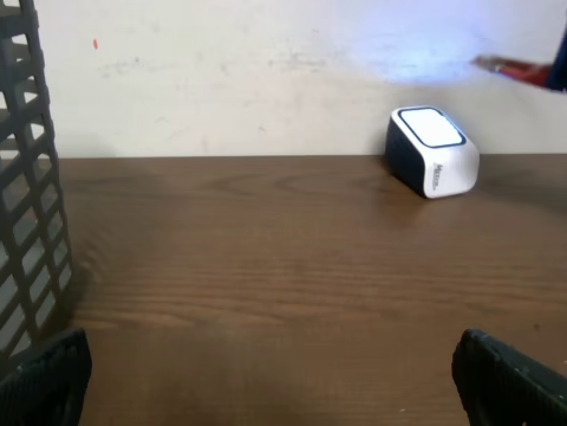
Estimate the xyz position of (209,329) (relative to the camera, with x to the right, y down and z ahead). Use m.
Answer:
(-0.062, 0.097, 0.318)

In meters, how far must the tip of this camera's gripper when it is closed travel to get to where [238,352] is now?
0.220

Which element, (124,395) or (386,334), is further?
(386,334)

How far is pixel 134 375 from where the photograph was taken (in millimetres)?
278

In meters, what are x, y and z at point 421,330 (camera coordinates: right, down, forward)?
(0.115, 0.098, 0.324)

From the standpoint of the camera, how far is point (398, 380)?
0.929 ft

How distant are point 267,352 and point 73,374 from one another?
0.224 meters

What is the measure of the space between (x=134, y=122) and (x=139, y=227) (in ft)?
0.727

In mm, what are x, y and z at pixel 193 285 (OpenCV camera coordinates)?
(-86, 69, 361)

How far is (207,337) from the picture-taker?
0.310 m

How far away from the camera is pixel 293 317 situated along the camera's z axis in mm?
332

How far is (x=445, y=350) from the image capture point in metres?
0.307

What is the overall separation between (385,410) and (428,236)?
229 mm

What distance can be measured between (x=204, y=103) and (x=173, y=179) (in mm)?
128

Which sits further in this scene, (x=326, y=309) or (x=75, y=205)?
(x=75, y=205)

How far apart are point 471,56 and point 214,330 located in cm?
54.4

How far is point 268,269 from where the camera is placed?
0.385 meters

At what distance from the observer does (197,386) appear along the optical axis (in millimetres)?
273

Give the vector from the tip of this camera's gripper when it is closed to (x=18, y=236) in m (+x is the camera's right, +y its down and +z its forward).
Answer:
(-0.170, -0.019, 0.149)

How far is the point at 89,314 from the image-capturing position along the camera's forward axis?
326mm

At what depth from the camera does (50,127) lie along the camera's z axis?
10.22 inches

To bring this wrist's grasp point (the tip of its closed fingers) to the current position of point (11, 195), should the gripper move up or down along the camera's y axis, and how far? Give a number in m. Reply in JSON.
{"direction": "up", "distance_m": 0.045}

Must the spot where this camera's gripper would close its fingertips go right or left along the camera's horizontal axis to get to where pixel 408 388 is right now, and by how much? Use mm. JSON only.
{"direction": "right", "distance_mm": 94}

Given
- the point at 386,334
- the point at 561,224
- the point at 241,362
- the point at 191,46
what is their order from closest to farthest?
the point at 241,362
the point at 386,334
the point at 561,224
the point at 191,46

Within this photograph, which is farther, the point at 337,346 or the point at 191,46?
the point at 191,46

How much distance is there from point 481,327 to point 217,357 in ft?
0.727

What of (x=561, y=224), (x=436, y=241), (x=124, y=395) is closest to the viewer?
(x=124, y=395)
